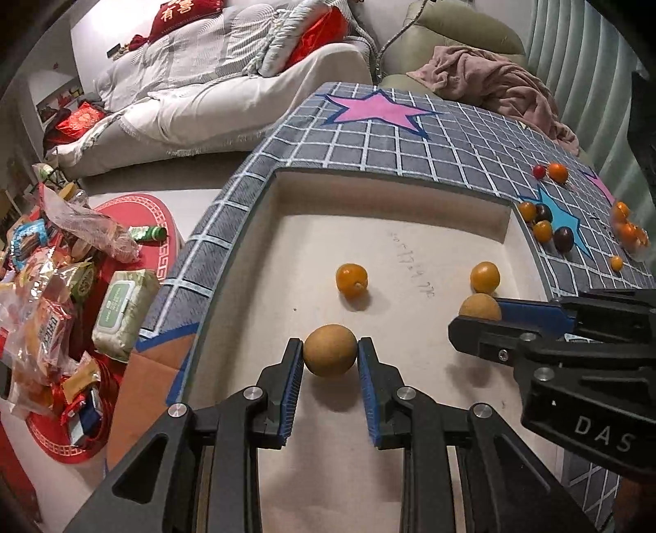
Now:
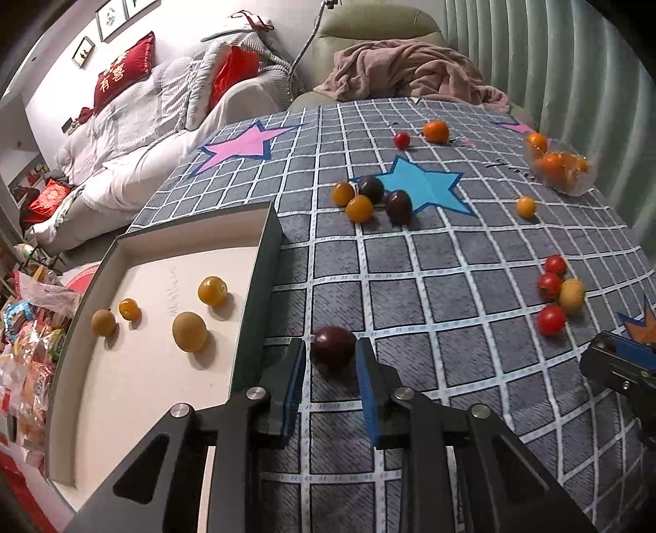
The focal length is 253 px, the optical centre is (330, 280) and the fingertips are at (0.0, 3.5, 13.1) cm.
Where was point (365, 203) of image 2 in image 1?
[550, 229]
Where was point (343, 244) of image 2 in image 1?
[541, 260]
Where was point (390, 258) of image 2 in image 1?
[565, 280]
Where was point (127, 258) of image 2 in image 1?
[278, 200]
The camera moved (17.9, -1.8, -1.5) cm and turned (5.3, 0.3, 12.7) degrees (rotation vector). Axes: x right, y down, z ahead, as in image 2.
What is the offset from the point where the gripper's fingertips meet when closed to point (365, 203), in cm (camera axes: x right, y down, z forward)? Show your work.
Match in image 1: (550, 229)
Lens distortion: too large to triangulate
Depth ~ 20.3 cm
Right of the camera ~ 2.9 cm
Down from the camera ~ -6.5 cm
From the fingertips = (right, down, depth) - fingertips = (2.9, -6.5, 20.3) - (0.0, 3.5, 13.1) = (2.9, -10.0, 7.2) cm
Would closing now pinch that exact spot? no
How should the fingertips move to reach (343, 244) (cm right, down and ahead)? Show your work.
Match in image 1: (541, 260)
Lens distortion: too large to triangulate
Depth ~ 19.8 cm
Right of the camera = (x - centre x) * depth / focal length = (343 - 330) * 19.8 / 253 = 1.0 cm
Down from the camera = (y - centre y) * depth / focal length = (244 - 280) * 19.8 / 253 = -2.8 cm
From the fingertips = (right, down, depth) - fingertips = (1.0, -2.8, 19.8) - (0.0, 3.5, 13.1) = (1.0, -6.3, 6.7) cm
Would closing now pinch that exact spot? no
